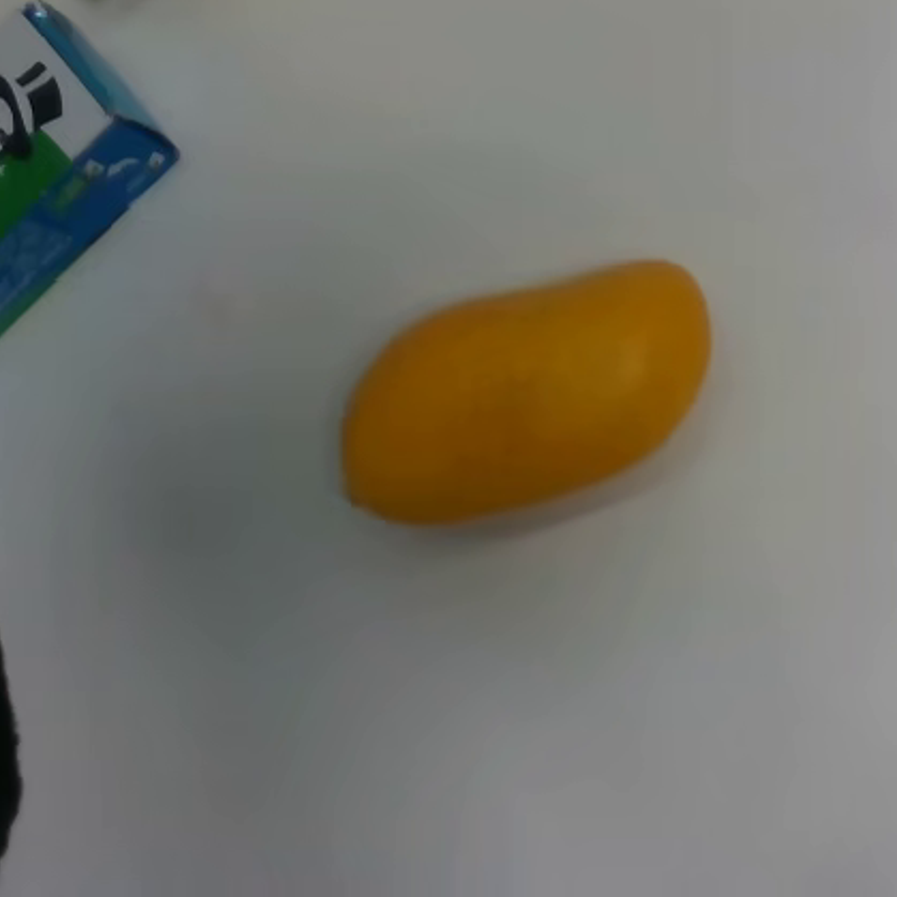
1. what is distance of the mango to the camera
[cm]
Approximately 36.1 centimeters
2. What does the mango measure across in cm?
Approximately 6.3 centimeters
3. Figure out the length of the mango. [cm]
Approximately 11.2 centimeters
